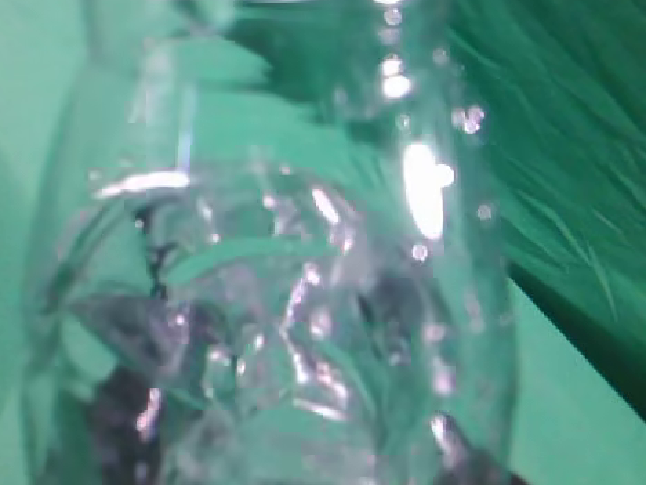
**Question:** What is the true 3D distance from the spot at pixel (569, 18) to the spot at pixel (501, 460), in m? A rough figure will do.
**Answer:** My estimate is 0.27 meters.

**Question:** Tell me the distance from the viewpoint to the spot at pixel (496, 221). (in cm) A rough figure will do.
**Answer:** Looks like 51 centimeters.

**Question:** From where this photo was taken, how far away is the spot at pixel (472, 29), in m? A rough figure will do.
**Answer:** 0.47 meters, roughly.

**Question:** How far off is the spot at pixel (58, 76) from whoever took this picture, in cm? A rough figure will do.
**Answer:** I'd say 40 centimeters.

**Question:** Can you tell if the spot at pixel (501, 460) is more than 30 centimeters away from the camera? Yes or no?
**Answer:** yes

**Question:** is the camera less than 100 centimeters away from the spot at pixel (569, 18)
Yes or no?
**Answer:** yes

